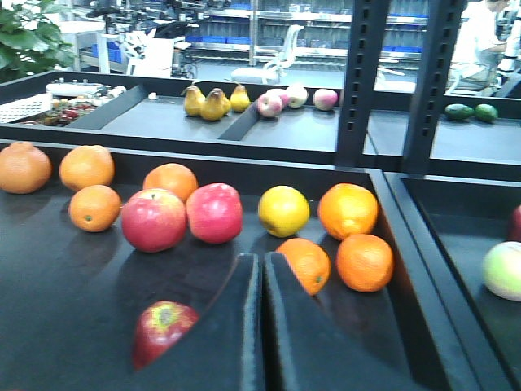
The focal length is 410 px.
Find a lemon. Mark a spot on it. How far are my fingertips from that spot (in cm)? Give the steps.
Where the fingertips would meet: pixel (263, 284), depth ≈ 12.0 cm
Lemon: pixel (282, 211), depth ≈ 63.2 cm
Ahead = object depth - fingertip depth = 63.2 - 12.0 = 51.2 cm
Right of the fingertips ≈ 3.0 cm
Down from the fingertips ≈ 1.4 cm
Straight-line distance = sqrt(ahead^2 + right^2 + down^2) = sqrt(51.2^2 + 3.0^2 + 1.4^2) = 51.3 cm
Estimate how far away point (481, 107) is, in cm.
140.4
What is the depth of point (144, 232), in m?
0.573
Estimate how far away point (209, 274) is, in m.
0.570
